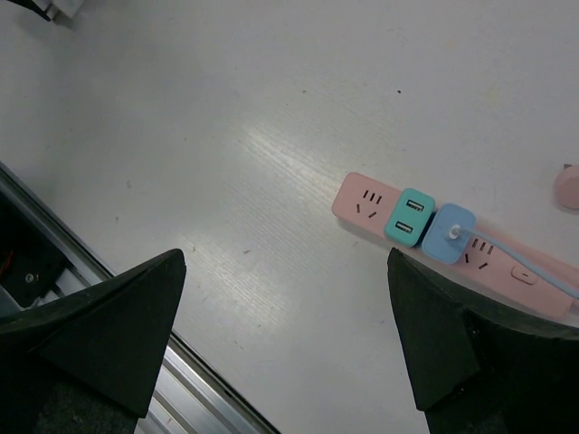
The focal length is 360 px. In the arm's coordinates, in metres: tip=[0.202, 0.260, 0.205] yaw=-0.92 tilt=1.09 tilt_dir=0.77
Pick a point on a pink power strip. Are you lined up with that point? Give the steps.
Pink power strip: pixel (367, 200)
Spot straight below the gripper: (341, 276)
Gap right in the image ≈ 0.029 m
Gap up in the image ≈ 0.066 m
Image right, in the arm's axes = (cos(yaw), sin(yaw)) = (cos(-0.92), sin(-0.92)) = (0.606, -0.796)
Image up, in the arm's axes = (-sin(yaw), cos(yaw)) = (0.796, 0.606)
Move = gap right · image right + gap up · image up = 0.029 · (0.606, -0.796) + 0.066 · (0.796, 0.606) = (0.070, 0.017) m
Goal = tip + move = (0.202, 0.260) + (0.070, 0.017) = (0.272, 0.277) m
Distance to move = √(0.070² + 0.017²) = 0.072 m
Lined up (within 0.02 m)? 0.072 ≥ 0.02, so no
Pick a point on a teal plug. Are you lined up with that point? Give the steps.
Teal plug: pixel (408, 217)
Spot straight below the gripper: (341, 276)
Gap right in the image ≈ 0.059 m
Gap up in the image ≈ 0.040 m
Image right, in the arm's axes = (cos(yaw), sin(yaw)) = (cos(-0.92), sin(-0.92)) = (0.606, -0.796)
Image up, in the arm's axes = (-sin(yaw), cos(yaw)) = (0.796, 0.606)
Move = gap right · image right + gap up · image up = 0.059 · (0.606, -0.796) + 0.040 · (0.796, 0.606) = (0.068, -0.023) m
Goal = tip + move = (0.202, 0.260) + (0.068, -0.023) = (0.270, 0.237) m
Distance to move = √(0.068² + (-0.023)²) = 0.072 m
Lined up (within 0.02 m)? 0.072 ≥ 0.02, so no
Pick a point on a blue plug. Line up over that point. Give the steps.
Blue plug: pixel (446, 235)
Spot straight below the gripper: (341, 276)
Gap right in the image ≈ 0.085 m
Gap up in the image ≈ 0.026 m
Image right, in the arm's axes = (cos(yaw), sin(yaw)) = (cos(-0.92), sin(-0.92)) = (0.606, -0.796)
Image up, in the arm's axes = (-sin(yaw), cos(yaw)) = (0.796, 0.606)
Move = gap right · image right + gap up · image up = 0.085 · (0.606, -0.796) + 0.026 · (0.796, 0.606) = (0.072, -0.052) m
Goal = tip + move = (0.202, 0.260) + (0.072, -0.052) = (0.274, 0.208) m
Distance to move = √(0.072² + (-0.052)²) = 0.089 m
Already lined up (within 0.02 m)? 0.089 ≥ 0.02, so no
